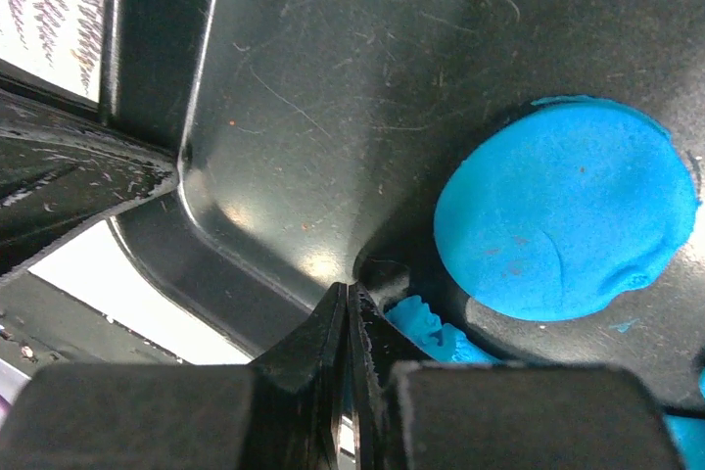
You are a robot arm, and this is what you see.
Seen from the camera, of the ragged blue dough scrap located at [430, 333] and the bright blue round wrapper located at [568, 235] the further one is the ragged blue dough scrap.
